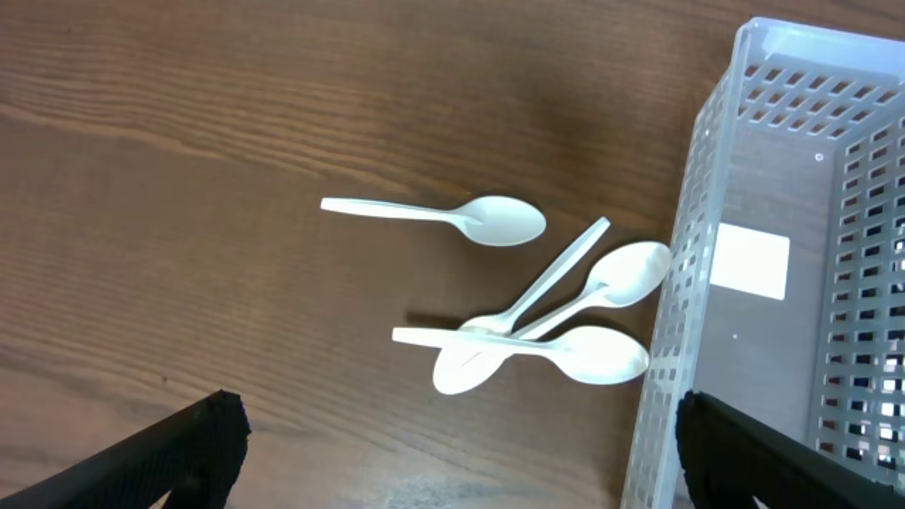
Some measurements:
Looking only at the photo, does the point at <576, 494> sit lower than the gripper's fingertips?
Yes.

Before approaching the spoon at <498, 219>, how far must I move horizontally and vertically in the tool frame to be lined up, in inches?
It's 1.2 in right and 2.0 in down in the gripper's frame.

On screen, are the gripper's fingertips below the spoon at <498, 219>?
Yes.

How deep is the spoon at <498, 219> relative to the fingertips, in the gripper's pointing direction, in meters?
Approx. 0.238 m.

